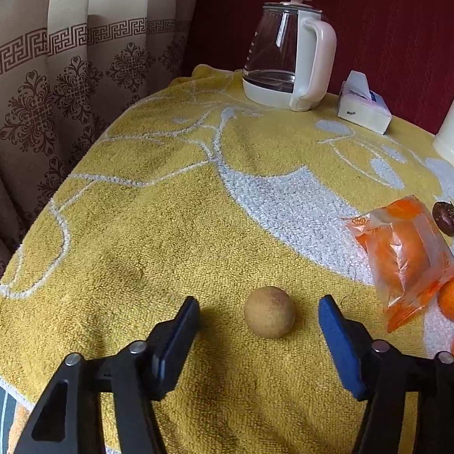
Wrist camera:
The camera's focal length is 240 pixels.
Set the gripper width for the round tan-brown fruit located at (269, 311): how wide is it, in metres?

The real width of the round tan-brown fruit located at (269, 311) is roughly 0.027 meters.

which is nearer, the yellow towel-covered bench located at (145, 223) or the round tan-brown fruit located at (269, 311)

Measured from the camera, the closer of the yellow towel-covered bench located at (145, 223) and the round tan-brown fruit located at (269, 311) is the round tan-brown fruit.

